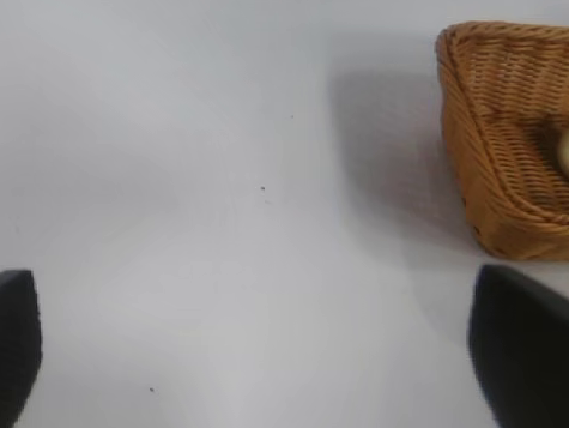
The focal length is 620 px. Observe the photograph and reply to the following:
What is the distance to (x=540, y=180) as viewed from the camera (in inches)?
19.08

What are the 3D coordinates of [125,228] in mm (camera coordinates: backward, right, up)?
(-428, -111, -10)

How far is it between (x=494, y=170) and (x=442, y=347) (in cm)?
11.7

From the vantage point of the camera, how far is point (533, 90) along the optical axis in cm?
50.8

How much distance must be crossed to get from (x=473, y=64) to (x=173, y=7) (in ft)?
0.922

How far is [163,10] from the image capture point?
574 millimetres

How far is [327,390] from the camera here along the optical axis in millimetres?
379

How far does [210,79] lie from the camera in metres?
0.527

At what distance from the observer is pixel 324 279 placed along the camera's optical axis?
42.6 centimetres

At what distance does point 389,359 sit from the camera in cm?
39.8

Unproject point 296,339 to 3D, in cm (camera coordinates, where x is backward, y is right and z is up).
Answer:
(-39.6, 0.7, -7.9)

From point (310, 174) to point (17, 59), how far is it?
0.878 feet

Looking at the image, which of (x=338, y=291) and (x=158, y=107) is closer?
(x=338, y=291)

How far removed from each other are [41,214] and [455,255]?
0.294 metres

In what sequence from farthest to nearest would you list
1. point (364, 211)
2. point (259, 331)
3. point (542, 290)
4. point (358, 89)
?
1. point (358, 89)
2. point (364, 211)
3. point (259, 331)
4. point (542, 290)

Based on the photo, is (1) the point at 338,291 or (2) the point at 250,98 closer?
(1) the point at 338,291

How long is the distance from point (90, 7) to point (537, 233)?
431mm

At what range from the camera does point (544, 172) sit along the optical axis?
1.613ft

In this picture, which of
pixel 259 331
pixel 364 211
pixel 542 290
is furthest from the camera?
pixel 364 211

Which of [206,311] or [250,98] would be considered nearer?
[206,311]

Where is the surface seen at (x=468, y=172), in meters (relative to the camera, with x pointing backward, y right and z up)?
(-0.425, 0.125, 0.029)

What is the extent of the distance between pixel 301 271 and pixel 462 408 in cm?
13.0

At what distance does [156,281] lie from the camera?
407mm
